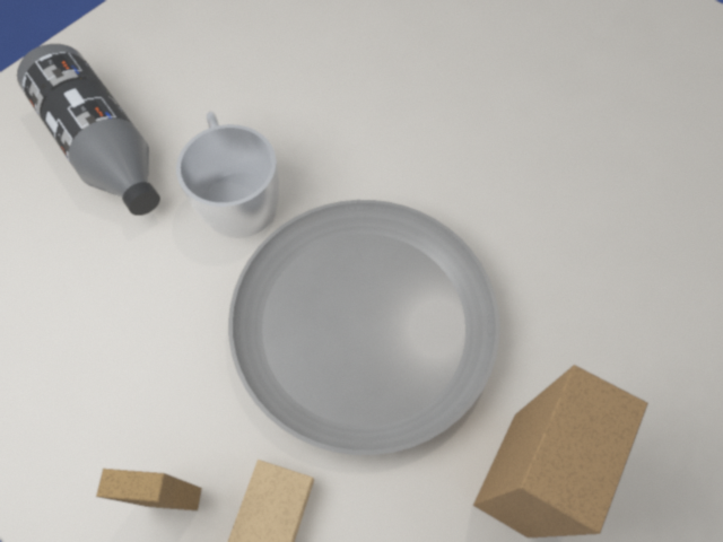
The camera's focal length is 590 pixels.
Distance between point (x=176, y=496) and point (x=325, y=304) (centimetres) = 20
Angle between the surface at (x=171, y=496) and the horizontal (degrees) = 90
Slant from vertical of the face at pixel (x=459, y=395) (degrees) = 50
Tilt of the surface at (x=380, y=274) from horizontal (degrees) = 0
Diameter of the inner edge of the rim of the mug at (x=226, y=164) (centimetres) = 8
